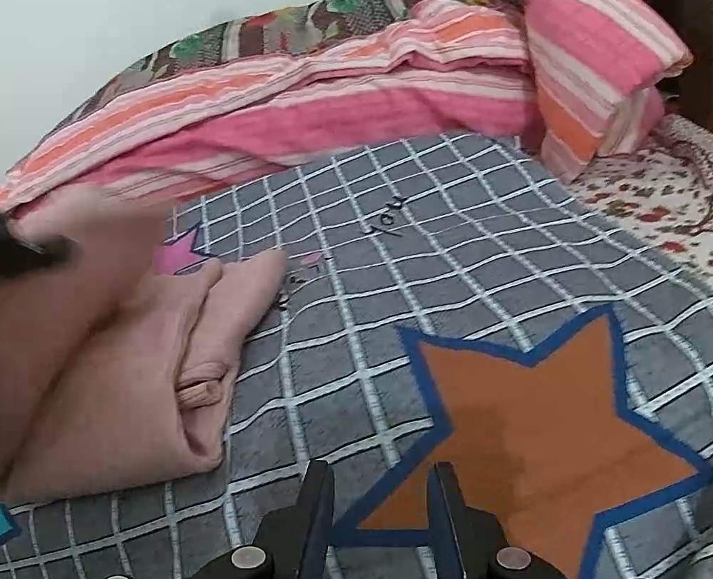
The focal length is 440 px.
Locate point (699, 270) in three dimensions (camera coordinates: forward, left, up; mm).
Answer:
(239, -236, 24)

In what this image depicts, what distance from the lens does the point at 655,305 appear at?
0.224m

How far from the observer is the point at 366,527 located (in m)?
0.181

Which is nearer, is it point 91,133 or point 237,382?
point 237,382

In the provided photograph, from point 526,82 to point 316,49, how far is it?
1.031 feet

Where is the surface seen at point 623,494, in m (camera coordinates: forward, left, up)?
(0.165, -0.128, -0.093)

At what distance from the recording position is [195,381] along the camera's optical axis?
243 mm

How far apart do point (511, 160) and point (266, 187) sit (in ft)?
0.949

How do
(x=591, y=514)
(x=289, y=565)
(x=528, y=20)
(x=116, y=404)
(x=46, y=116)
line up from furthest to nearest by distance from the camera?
(x=46, y=116) > (x=528, y=20) > (x=116, y=404) > (x=591, y=514) > (x=289, y=565)

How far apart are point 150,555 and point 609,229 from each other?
1.309ft

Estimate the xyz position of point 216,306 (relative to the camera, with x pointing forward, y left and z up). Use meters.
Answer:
(0.303, 0.100, -0.010)

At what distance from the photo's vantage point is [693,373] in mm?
183

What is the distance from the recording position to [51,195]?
58.9cm

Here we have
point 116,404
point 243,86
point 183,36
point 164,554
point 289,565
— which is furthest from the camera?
point 183,36

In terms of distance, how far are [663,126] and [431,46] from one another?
32.1 cm

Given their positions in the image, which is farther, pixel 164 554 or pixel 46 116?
pixel 46 116

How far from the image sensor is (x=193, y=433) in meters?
0.222

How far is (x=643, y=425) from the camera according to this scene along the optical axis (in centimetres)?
17.6

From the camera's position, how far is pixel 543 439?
187 mm

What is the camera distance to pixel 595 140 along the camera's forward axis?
0.388 meters

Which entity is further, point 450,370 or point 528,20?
point 528,20

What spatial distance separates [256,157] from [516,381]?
47.2 cm

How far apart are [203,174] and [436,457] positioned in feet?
1.706
